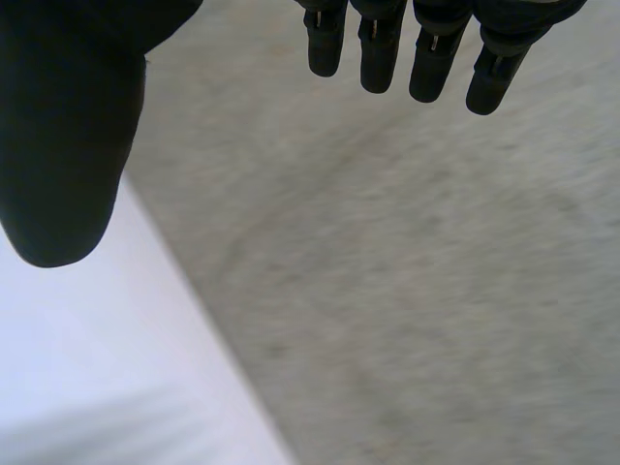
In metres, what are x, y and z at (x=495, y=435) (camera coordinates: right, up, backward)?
(0.262, -0.286, -0.524)

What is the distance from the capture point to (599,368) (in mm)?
514

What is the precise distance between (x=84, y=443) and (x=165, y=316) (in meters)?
0.249

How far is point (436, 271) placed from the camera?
23.40 inches

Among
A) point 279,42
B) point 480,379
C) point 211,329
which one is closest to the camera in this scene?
point 480,379

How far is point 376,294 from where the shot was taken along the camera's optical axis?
60.8cm

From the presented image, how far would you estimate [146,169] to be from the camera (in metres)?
0.773

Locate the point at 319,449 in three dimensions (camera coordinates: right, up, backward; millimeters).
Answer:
(19, -332, -574)

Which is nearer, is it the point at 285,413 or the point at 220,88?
the point at 285,413

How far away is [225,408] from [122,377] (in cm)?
17.8

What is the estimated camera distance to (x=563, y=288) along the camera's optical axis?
547 millimetres

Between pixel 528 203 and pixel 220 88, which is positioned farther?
pixel 220 88

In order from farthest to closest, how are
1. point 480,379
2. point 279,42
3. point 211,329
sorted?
point 279,42, point 211,329, point 480,379

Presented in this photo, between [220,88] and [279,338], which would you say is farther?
[220,88]

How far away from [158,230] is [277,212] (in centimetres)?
24.0

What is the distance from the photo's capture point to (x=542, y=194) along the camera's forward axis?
0.584 m

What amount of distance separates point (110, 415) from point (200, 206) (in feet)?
1.449

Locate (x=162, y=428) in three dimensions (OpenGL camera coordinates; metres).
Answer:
(-0.144, -0.198, -0.377)

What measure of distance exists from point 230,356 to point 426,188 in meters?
0.429

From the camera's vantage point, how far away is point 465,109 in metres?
0.644

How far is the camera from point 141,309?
496 mm

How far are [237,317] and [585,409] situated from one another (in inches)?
20.51

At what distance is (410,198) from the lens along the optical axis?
63.1 cm
